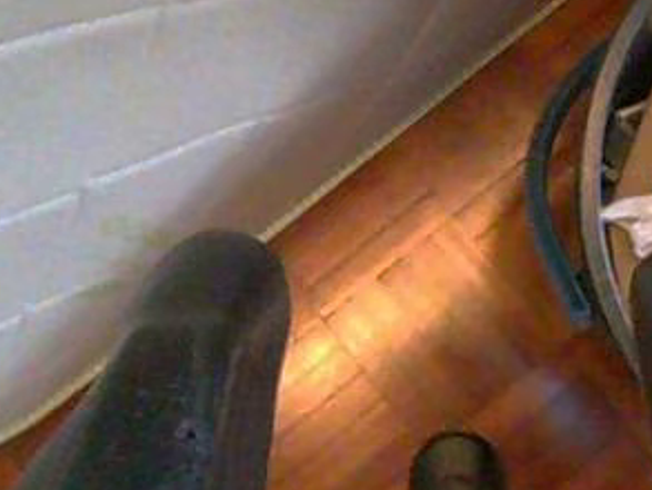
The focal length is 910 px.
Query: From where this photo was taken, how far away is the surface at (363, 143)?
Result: 62.7cm
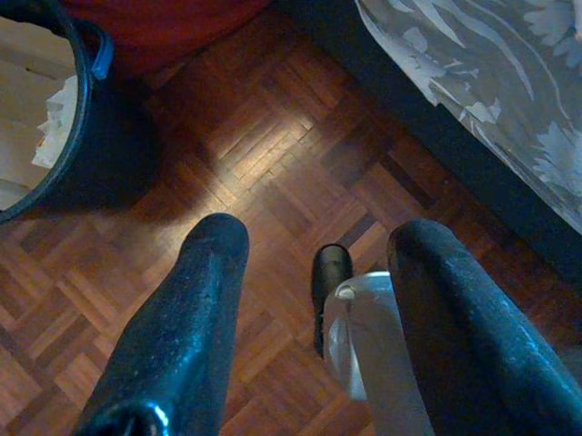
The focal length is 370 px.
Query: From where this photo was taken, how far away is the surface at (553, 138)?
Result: 35.4cm
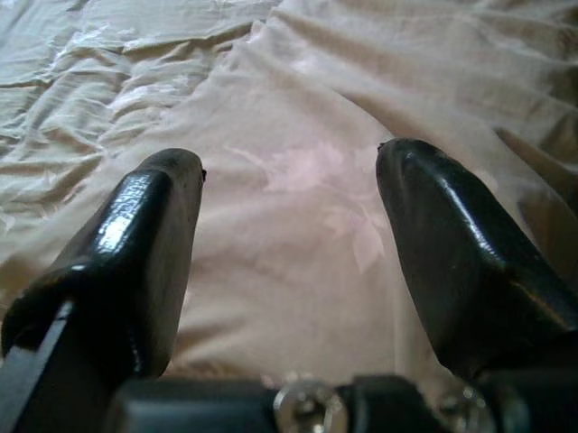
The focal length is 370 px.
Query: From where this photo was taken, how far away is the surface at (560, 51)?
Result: 28.2cm
